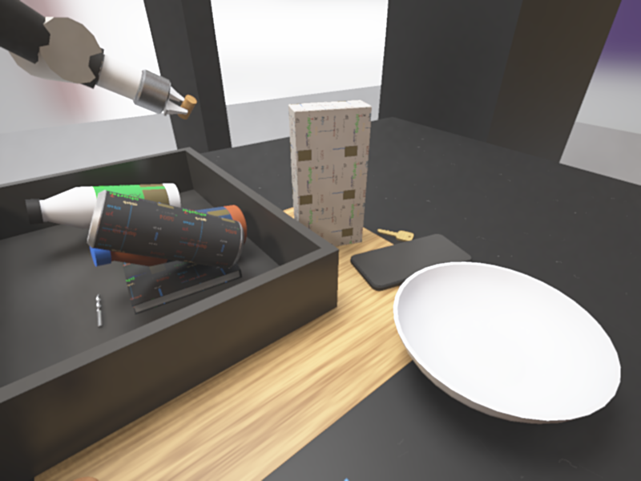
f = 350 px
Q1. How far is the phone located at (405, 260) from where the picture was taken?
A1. About 16.9 inches from the camera.

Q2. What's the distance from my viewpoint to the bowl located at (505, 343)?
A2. Its depth is about 12.8 inches.

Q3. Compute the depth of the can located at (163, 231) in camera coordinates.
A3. Around 12.4 inches.

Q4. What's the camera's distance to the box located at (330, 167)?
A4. Looks like 16.1 inches.

